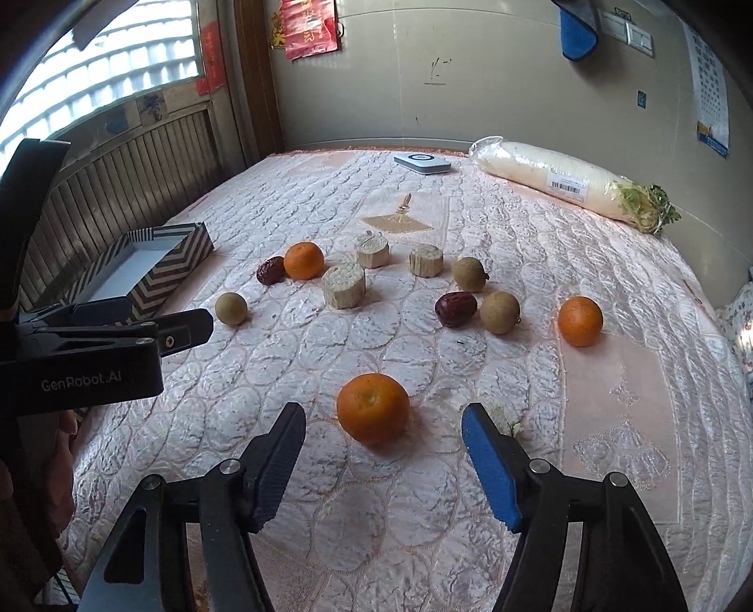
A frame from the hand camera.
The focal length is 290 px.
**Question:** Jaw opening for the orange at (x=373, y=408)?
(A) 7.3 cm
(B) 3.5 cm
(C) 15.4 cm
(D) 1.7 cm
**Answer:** B

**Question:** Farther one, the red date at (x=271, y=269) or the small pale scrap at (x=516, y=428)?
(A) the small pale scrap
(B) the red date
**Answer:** B

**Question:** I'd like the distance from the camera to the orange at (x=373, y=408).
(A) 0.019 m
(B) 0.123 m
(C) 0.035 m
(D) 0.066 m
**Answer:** B

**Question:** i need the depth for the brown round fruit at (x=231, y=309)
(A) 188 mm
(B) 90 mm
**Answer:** A

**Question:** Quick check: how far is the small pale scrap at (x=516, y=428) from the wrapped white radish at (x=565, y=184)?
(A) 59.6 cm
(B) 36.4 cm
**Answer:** B

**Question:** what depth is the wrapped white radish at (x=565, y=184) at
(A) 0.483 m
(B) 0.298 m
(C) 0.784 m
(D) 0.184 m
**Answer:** B

